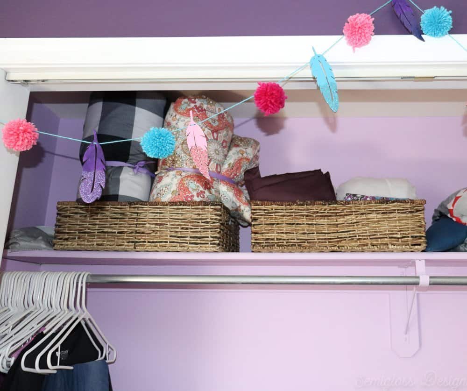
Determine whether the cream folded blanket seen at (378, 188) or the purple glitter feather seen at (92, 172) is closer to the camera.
purple glitter feather
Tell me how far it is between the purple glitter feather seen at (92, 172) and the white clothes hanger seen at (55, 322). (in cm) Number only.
38.5
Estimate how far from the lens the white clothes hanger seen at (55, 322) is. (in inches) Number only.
66.9
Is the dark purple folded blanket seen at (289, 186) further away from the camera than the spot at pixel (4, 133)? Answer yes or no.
Yes
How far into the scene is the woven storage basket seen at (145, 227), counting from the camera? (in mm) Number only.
1809
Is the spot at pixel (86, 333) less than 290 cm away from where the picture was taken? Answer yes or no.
Yes
